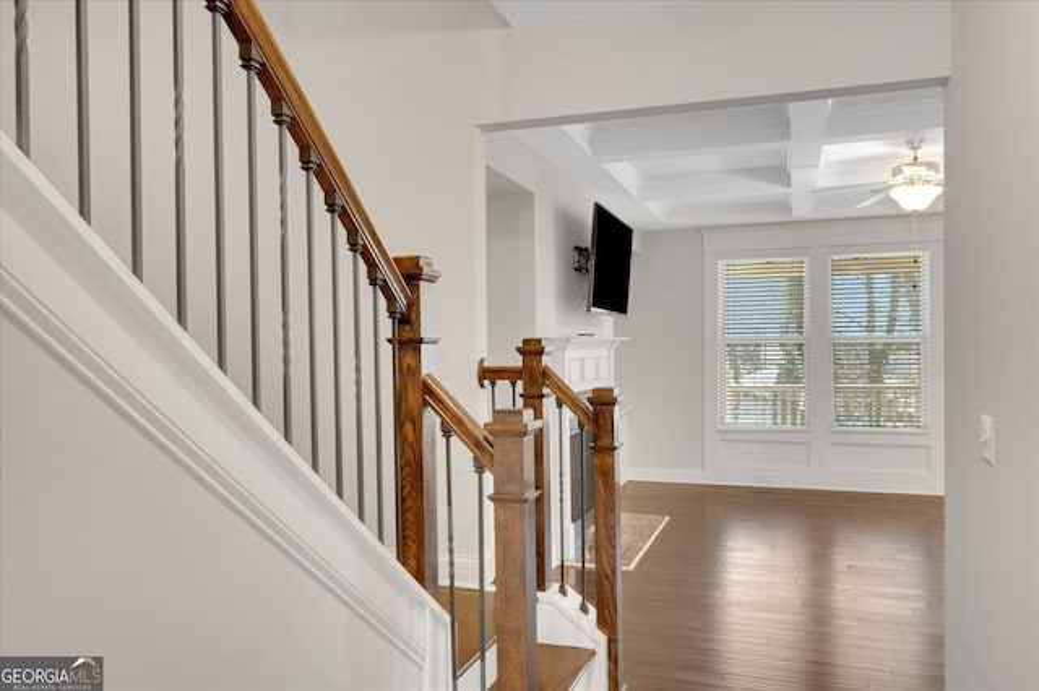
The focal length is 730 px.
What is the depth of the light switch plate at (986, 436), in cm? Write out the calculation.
Endpoints: (986, 414), (986, 463)
Physical span ~ 13.8 cm
Apparent span = 463 - 414 = 49 px
Depth = focal length * physical span / apparent span = 730 * 13.8 / 49 = 205.6 cm
